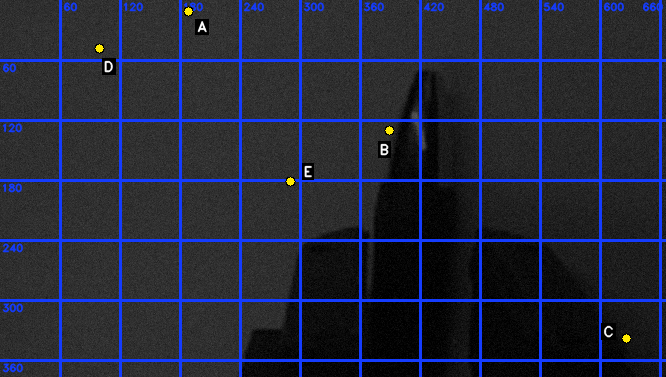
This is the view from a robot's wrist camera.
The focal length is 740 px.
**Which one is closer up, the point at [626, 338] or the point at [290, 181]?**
the point at [626, 338]

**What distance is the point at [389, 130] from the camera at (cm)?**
about 11.2 cm

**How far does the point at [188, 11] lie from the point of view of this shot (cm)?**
about 13.5 cm

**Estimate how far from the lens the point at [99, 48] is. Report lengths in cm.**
about 14.7 cm

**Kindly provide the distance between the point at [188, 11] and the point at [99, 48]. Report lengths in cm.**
about 2.3 cm

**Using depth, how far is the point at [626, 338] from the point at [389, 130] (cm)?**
about 4.5 cm

